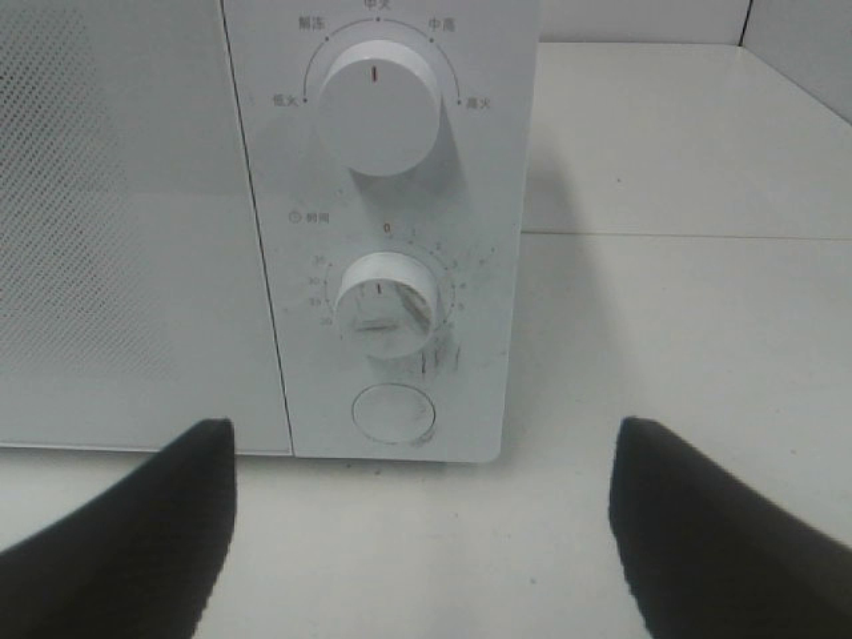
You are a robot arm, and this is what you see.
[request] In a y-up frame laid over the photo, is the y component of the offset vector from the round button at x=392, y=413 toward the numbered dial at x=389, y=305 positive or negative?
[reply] positive
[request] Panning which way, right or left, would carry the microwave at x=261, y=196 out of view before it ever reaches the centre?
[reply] right
